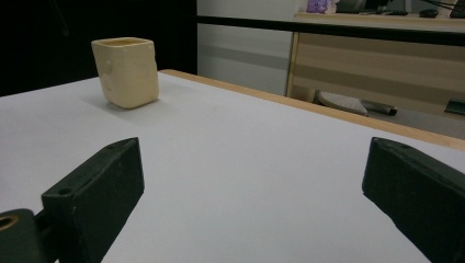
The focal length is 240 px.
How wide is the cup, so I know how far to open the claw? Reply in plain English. The width across the cup works out to 10.1 cm.
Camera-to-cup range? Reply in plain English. From where the picture was taken, the cup is about 38.9 cm away.
